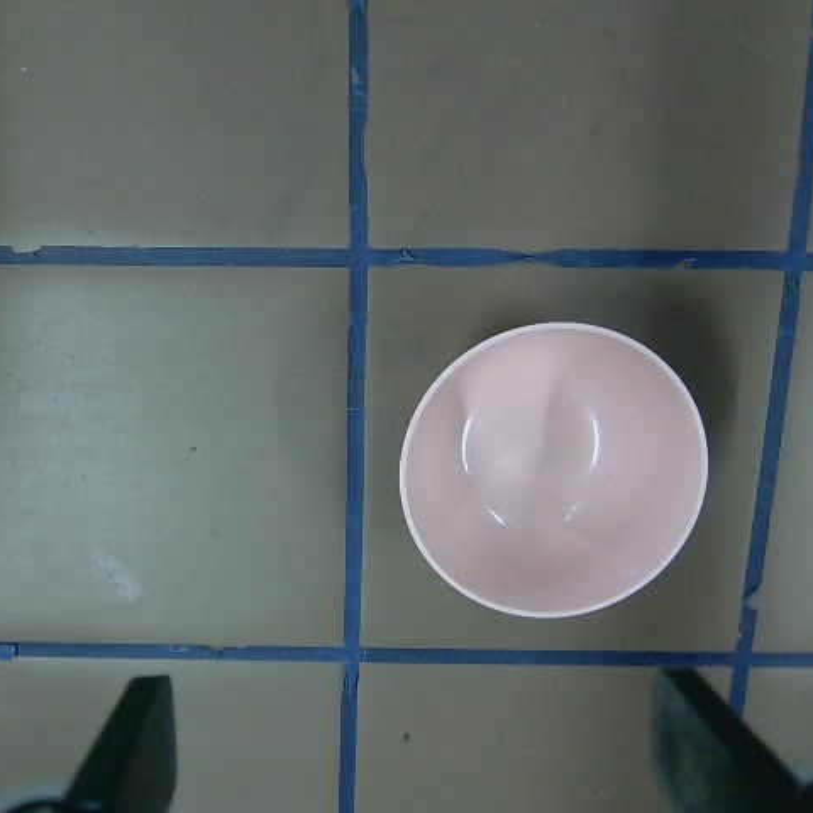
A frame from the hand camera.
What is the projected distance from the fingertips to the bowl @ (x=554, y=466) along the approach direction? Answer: 288mm or so.
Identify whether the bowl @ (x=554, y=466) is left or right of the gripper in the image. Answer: Right, that's it.
